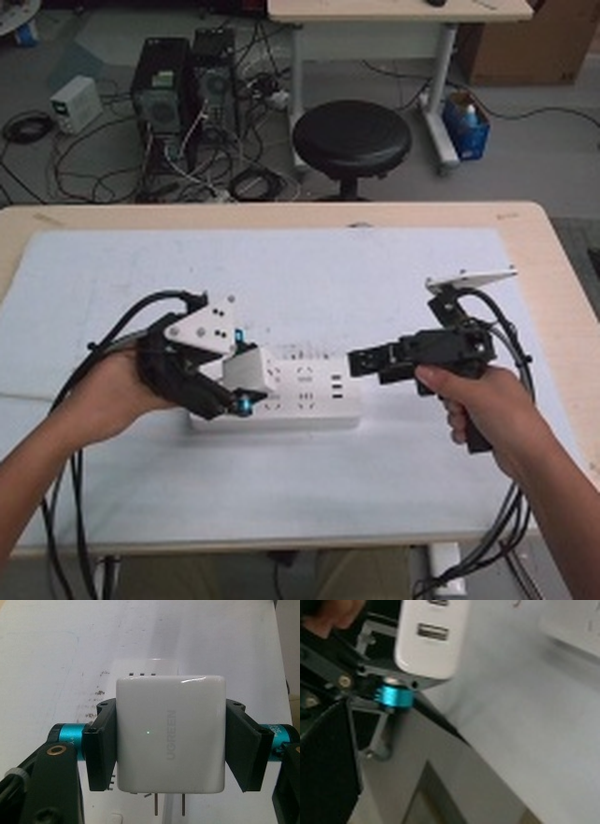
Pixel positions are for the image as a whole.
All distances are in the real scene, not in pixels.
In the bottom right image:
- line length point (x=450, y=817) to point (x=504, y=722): 140.6 cm.
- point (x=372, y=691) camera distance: 20.8 cm.
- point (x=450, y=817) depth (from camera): 172.3 cm.
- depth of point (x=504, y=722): 38.2 cm.
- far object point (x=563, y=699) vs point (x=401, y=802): Point (x=401, y=802).
